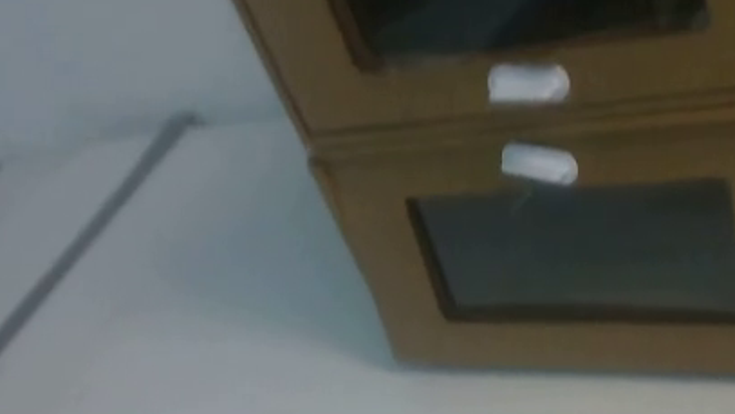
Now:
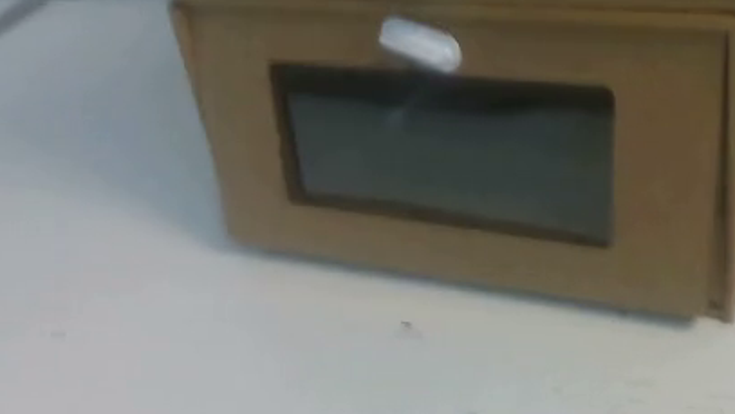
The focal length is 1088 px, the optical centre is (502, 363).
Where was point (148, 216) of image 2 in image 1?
[314, 342]
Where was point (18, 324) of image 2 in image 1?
out of view
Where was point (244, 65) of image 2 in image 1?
[382, 207]
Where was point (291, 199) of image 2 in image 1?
[446, 318]
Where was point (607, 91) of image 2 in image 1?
[721, 181]
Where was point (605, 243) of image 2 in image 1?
out of view
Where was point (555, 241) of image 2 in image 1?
[696, 320]
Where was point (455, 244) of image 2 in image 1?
[601, 335]
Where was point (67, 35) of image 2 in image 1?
[207, 168]
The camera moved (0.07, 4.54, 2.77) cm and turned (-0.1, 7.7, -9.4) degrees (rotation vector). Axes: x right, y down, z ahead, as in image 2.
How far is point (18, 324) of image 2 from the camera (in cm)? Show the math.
Same point in image 1: out of view, so can't triangulate
Depth by eye ~ 56.9 cm
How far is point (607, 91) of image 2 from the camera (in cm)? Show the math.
Same point in image 1: (721, 181)
Lens distortion: small
Corrected for the turn = (721, 181) rotated by (0.1, -7.7, 9.4) degrees = (599, 208)
Parallax in y = 208 - 91 = 117 px
Pixels from centre = 208 - 363 = -155 px
Depth = (focal length * move down - pixels from centre * move ahead) / parallax = (1088 * 4.54 - (-155) * 2.77) / 117 = (4939.52 - (-429.35)) / 117 = 5368.87 / 117 = 45.9 cm
